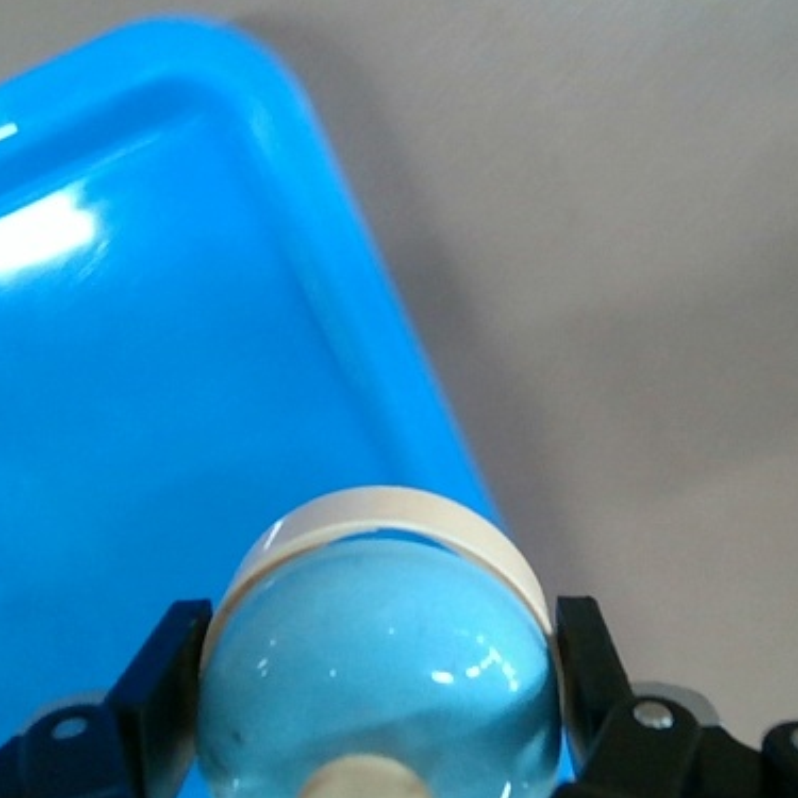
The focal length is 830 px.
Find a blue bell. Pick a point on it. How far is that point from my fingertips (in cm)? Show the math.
Where the fingertips would meet: at (382, 630), depth: about 16.4 cm
Blue bell: at (379, 669), depth: about 11.6 cm
Forward = object depth - fingertip depth = 11.6 - 16.4 = -4.8 cm
Right of the fingertips: about 0.3 cm
Down from the fingertips: about -1.2 cm
Distance = sqrt(forward^2 + right^2 + down^2) = sqrt((-4.8)^2 + 0.3^2 + (-1.2)^2) = 5.0 cm
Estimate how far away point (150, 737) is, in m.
0.122
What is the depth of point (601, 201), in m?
0.247
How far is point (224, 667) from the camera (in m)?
0.123
